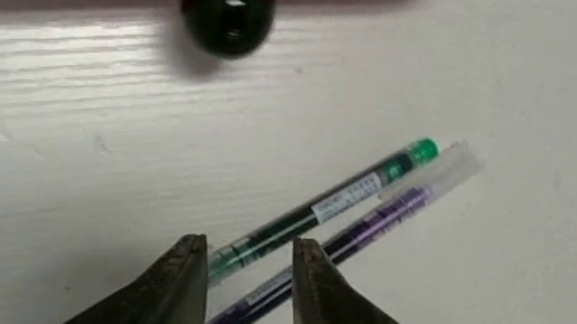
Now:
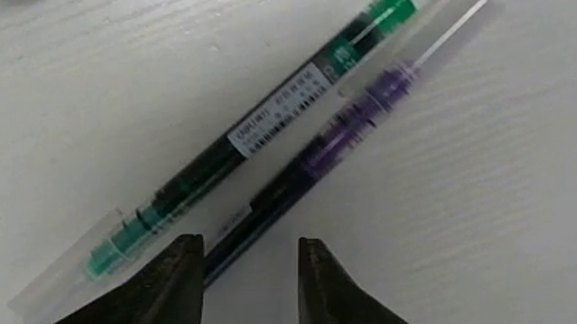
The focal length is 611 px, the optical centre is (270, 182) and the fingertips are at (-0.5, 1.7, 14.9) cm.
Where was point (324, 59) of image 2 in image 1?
[383, 172]
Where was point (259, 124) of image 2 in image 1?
[334, 204]
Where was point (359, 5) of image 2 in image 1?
[403, 143]
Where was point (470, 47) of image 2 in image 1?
[460, 186]
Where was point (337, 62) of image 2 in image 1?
[389, 176]
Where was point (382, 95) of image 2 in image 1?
[410, 203]
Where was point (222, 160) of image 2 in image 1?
[302, 222]
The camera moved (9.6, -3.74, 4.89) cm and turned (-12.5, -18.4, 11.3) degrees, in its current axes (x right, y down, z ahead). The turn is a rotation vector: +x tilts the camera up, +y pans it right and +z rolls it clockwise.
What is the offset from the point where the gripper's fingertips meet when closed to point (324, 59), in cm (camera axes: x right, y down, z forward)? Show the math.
Match in image 1: (383, 172)
Lens distortion: small
With the camera's turn undone = (383, 172) rotated by (12.5, 18.4, -11.3) degrees = (595, -22)
Disparity in x = 595 − 324 = 271 px
Pixels from centre = 595 − 270 = 325 px
Depth = (focal length × move right − pixels from centre × move ahead) ÷ disparity = (611 × 9.6 − 325 × 4.89) ÷ 271 = (5865.6 − 1589.25) ÷ 271 = 4276.35 ÷ 271 = 15.8 cm
Right of the camera = (x − centre x) × depth ÷ focal length = (324 − 270) × 15.8 ÷ 611 = 1.4 cm
Down from the camera = (y − centre y) × depth ÷ focal length = (59 − 182) × 15.8 ÷ 611 = -3.2 cm
Offset = (right, down, depth) − fingertips = (1.4, -3.2, 15.8) − (-0.5, 1.7, 14.9) = (1.9, -4.9, 0.9) cm
Between the fingers? no
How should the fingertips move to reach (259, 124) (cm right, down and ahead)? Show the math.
Match in image 1: (334, 204)
Lens distortion: small
With the camera's turn undone = (334, 204) rotated by (12.5, 18.4, -11.3) degrees = (539, 29)
Disparity in x = 539 − 259 = 280 px
Pixels from centre = 539 − 270 = 269 px
Depth = (focal length × move right − pixels from centre × move ahead) ÷ disparity = (611 × 9.6 − 269 × 4.89) ÷ 280 = (5865.6 − 1315.41) ÷ 280 = 4550.19 ÷ 280 = 16.3 cm
Right of the camera = (x − centre x) × depth ÷ focal length = (259 − 270) × 16.3 ÷ 611 = -0.3 cm
Down from the camera = (y − centre y) × depth ÷ focal length = (124 − 182) × 16.3 ÷ 611 = -1.5 cm
Offset = (right, down, depth) − fingertips = (-0.3, -1.5, 16.3) − (-0.5, 1.7, 14.9) = (0.2, -3.2, 1.4) cm
Between the fingers? no
